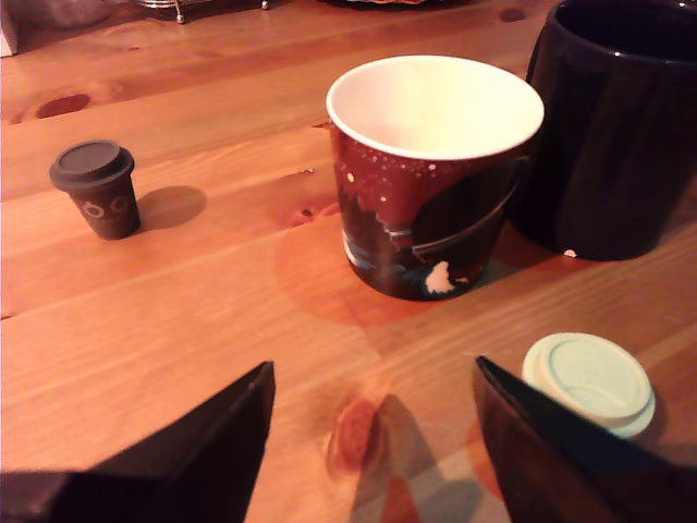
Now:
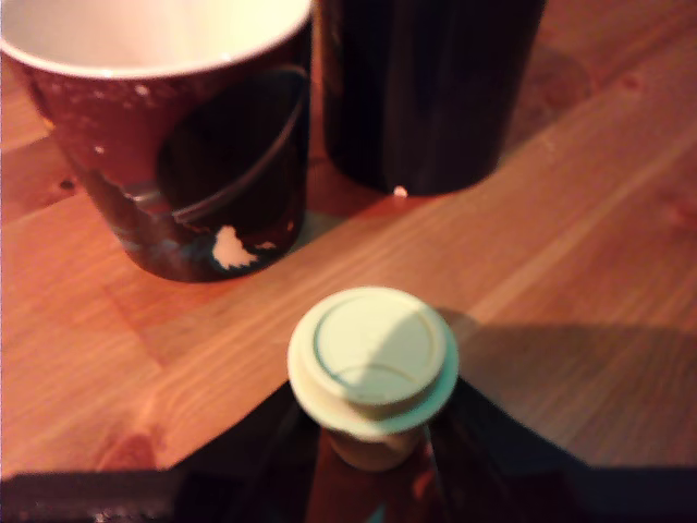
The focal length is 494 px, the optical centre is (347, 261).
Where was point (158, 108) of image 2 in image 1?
[437, 178]
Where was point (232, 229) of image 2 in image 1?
[447, 264]
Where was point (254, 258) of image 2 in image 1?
[451, 288]
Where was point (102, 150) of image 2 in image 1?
[385, 200]
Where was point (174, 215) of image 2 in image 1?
[413, 248]
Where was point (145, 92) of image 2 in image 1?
[433, 168]
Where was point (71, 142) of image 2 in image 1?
[363, 191]
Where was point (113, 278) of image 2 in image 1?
[343, 286]
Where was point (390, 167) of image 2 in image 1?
[565, 232]
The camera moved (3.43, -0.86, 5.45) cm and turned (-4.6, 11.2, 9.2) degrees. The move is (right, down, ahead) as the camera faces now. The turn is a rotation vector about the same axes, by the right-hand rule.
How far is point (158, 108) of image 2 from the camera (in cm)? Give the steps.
Match in image 1: (437, 178)
Lens distortion: small
Without the rotation = (437, 178) rotated by (4.6, -11.2, -9.2) degrees = (323, 132)
Shift in x = 323 - 158 = 165 px
Pixels from centre = 323 - 347 = -24 px
Depth = (focal length × move right - pixels from centre × move ahead) / shift = (494 × 3.43 - (-24) × 5.45) / 165 = (1694.42 - (-130.8)) / 165 = 1825.22 / 165 = 11.1 cm
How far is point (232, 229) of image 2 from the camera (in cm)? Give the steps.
Match in image 1: (447, 264)
Lens distortion: small
Without the rotation = (447, 264) rotated by (4.6, -11.2, -9.2) degrees = (346, 217)
Shift in x = 346 - 232 = 114 px
Pixels from centre = 346 - 347 = -1 px
Depth = (focal length × move right - pixels from centre × move ahead) / shift = (494 × 3.43 - (-1) × 5.45) / 114 = (1694.42 - (-5.45)) / 114 = 1699.87 / 114 = 14.9 cm
